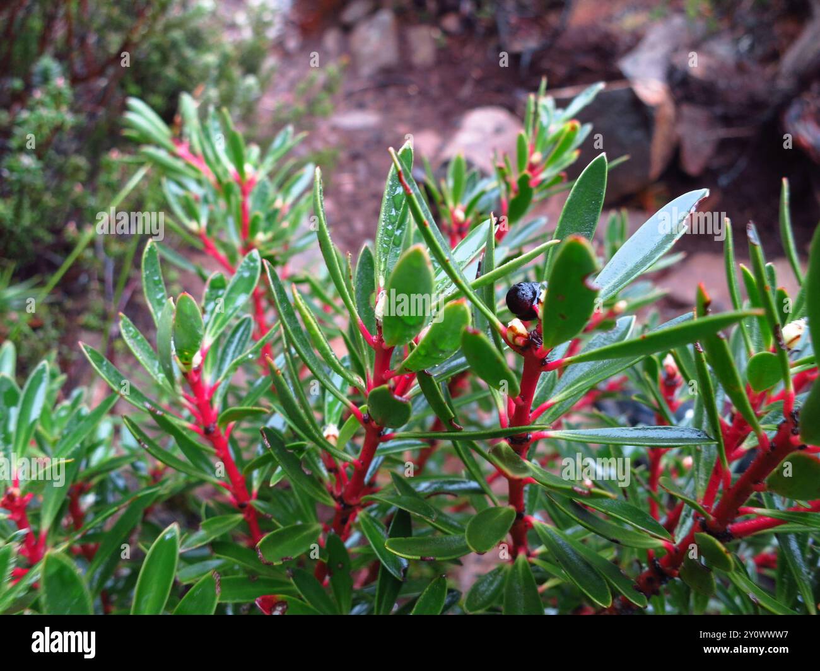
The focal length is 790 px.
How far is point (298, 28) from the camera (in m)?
1.03
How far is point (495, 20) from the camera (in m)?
0.96
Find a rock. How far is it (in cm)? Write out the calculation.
Location: (484, 136)
Edges: (440, 158), (517, 118)
Apparent span = sqrt((517 - 440)^2 + (158 - 118)^2) = 87 px
Actual span ≈ 8.4 cm
Distance from the camera = focal length * actual span / apparent span = 790 * 8.4 / 87 = 76.3 cm
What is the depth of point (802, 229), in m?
0.68
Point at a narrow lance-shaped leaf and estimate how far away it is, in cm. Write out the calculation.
Location: (661, 338)
Edges: (557, 362), (757, 313)
Apparent span = sqrt((757 - 557)^2 + (362 - 313)^2) = 206 px
Actual span ≈ 4.3 cm
Distance from the camera = focal length * actual span / apparent span = 790 * 4.3 / 206 = 16.5 cm
